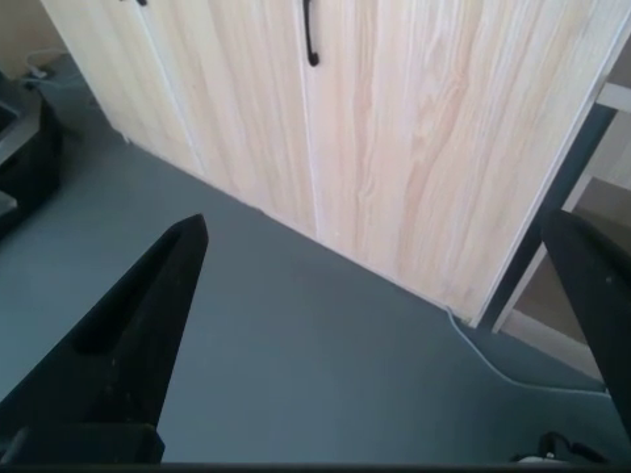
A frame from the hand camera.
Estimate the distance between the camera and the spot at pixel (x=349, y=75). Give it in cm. 70.9 cm
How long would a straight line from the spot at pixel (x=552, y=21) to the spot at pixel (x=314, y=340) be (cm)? 80.7 cm
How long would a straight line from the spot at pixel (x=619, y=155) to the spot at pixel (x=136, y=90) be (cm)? 107.6 cm
